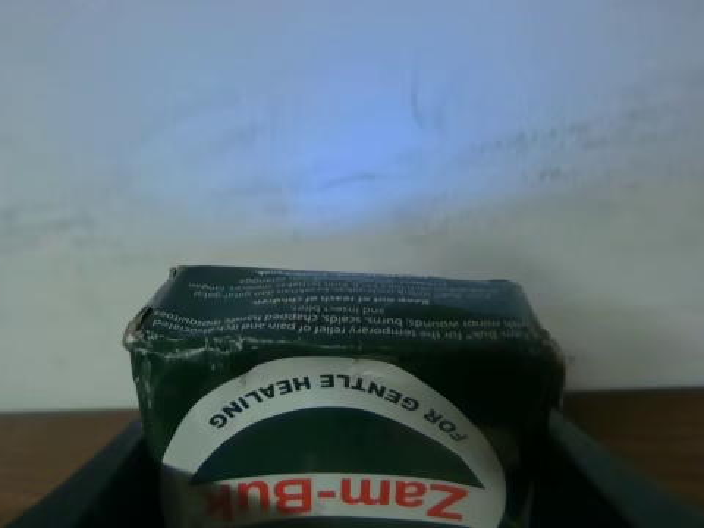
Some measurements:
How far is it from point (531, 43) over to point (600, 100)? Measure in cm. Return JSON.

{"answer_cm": 3.1}

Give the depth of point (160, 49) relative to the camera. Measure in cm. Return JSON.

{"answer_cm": 16.1}

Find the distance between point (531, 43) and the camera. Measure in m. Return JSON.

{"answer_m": 0.150}

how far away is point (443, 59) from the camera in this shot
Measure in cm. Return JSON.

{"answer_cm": 15.5}

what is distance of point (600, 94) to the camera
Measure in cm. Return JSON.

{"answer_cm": 15.8}

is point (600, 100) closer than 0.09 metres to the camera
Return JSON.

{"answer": false}

